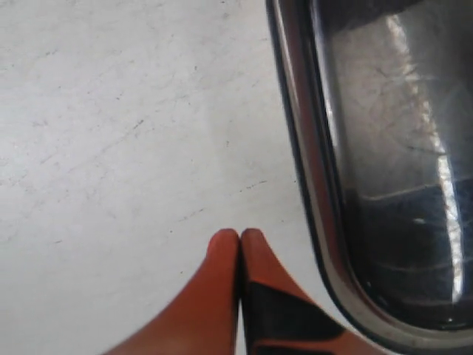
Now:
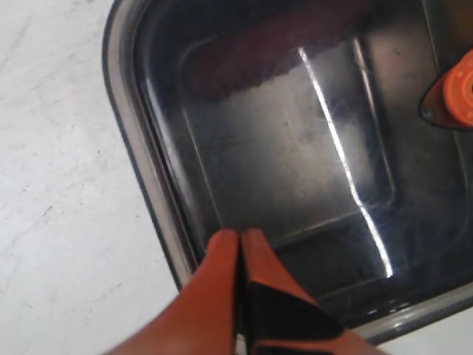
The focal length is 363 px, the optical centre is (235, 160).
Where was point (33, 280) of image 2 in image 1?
[119, 192]
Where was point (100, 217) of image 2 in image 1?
[190, 137]
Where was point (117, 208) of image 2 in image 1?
[207, 131]
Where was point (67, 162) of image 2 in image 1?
[163, 74]
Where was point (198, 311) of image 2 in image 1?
on the gripper
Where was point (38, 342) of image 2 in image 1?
[117, 252]
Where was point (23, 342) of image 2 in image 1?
[103, 249]
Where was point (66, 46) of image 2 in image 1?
out of view
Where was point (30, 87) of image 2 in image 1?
out of view
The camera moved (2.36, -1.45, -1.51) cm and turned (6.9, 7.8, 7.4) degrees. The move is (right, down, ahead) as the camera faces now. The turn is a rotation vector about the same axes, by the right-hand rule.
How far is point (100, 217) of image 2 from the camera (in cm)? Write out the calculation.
In image 1: (190, 137)
Lens distortion: small
Without the rotation = (190, 137) rotated by (-6.9, -7.8, -7.4) degrees = (139, 190)
Shift in x = 139 - 100 = 39 px
Pixels from centre = 139 - 235 = -96 px
Depth = (focal length · move right - pixels from centre · move ahead) / shift = (363 · 2.36 - (-96) · (-1.51)) / 39 = (856.68 - 144.96) / 39 = 711.72 / 39 = 18.2 cm
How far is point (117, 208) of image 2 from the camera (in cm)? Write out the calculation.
In image 1: (207, 131)
Lens distortion: small
Without the rotation = (207, 131) rotated by (-6.9, -7.8, -7.4) degrees = (156, 182)
Shift in x = 156 - 117 = 39 px
Pixels from centre = 156 - 235 = -79 px
Depth = (focal length · move right - pixels from centre · move ahead) / shift = (363 · 2.36 - (-79) · (-1.51)) / 39 = (856.68 - 119.29) / 39 = 737.39 / 39 = 18.9 cm
